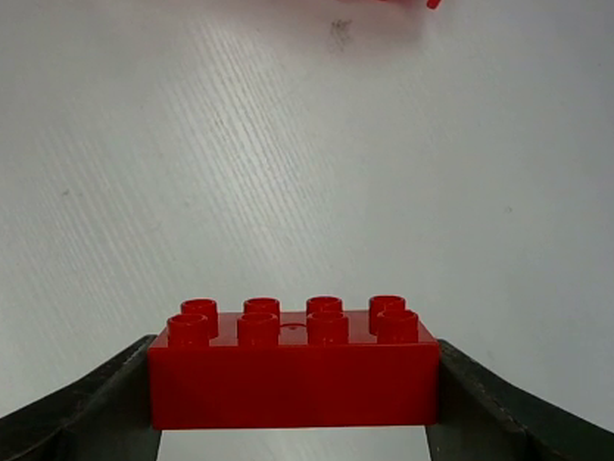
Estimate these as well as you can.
> nearer the camera? the surface at (142, 92) or the surface at (607, 153)
Answer in JSON.
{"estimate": "surface at (142, 92)"}
